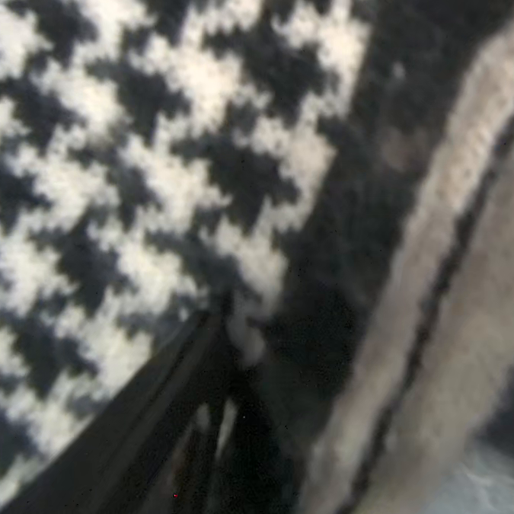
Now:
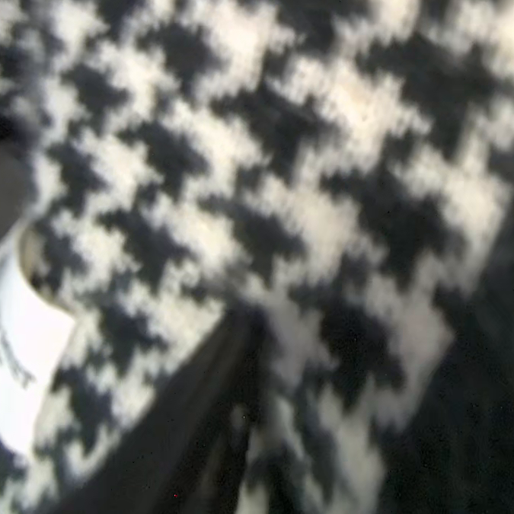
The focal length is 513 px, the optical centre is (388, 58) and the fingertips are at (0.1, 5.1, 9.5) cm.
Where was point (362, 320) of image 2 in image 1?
[252, 158]
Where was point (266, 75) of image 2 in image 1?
out of view
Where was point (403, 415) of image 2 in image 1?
[300, 217]
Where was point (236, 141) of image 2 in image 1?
[123, 5]
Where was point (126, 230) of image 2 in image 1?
[16, 97]
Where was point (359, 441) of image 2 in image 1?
[261, 250]
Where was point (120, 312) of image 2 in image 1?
[8, 174]
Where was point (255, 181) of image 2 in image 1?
[141, 42]
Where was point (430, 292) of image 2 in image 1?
[314, 123]
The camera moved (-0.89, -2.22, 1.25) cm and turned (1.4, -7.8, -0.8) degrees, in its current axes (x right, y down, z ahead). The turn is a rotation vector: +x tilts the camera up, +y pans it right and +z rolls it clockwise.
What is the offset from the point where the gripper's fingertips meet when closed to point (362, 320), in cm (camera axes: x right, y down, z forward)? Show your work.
In image 1: (252, 158)
Lens distortion: small
Corrected for the turn = (252, 158) rotated by (-1.4, 7.8, 0.8) degrees = (323, 167)
Parallax in y = 167 − 320 = -153 px
Pixels from centre = 167 − 58 = 109 px
Depth = (focal length × move down − pixels from centre × move ahead) / parallax = (513 × (-2.22) − 109 × 1.25) / (-153) = (-1138.86 − 136.25) / (-153) = -1275.11 / (-153) = 8.3 cm
Right of the camera ≈ -0.4 cm
Down from the camera ≈ 4.0 cm
Offset = (right, down, depth) − fingertips = (-0.4, 4.0, 8.3) − (0.1, 5.1, 9.5) = (-0.5, -1.1, -1.2) cm
Between the fingers? maybe
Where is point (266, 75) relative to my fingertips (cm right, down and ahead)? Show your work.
In image 1: out of view, so can't triangulate
Estimated depth ≈ 8.9 cm
Right of the camera = (x − centre x) × depth / focal length = (266 − 388) × 8.9 / 513 = -2.1 cm
Down from the camera = (y − centre y) × depth / focal length = (75 − 58) × 8.9 / 513 = 0.3 cm
Offset = (right, down, depth) − fingertips = (-2.1, 0.3, 8.9) − (0.1, 5.1, 9.5) = (-2.2, -4.8, -0.6) cm
Between the fingers? no
